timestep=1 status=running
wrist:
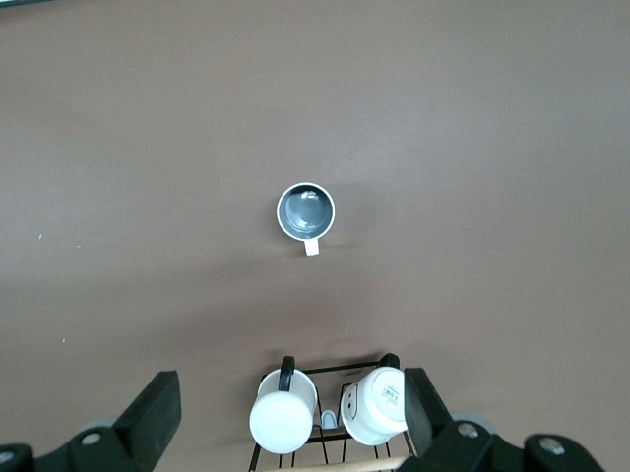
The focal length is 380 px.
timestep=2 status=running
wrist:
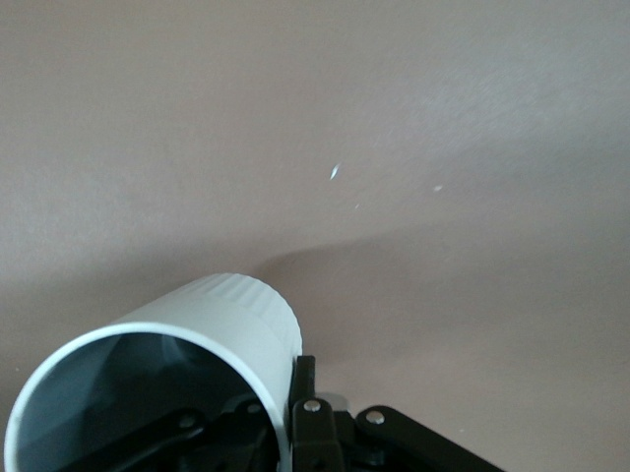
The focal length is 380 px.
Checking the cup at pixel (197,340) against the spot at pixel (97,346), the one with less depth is the cup at pixel (197,340).
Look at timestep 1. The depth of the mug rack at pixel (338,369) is 0.663 m.
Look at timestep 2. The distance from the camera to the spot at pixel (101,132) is 0.239 m.
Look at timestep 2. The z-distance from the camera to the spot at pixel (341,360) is 0.257 m.
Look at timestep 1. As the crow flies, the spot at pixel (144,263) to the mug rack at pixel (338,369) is 0.379 m.
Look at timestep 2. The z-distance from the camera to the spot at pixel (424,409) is 0.261 m.
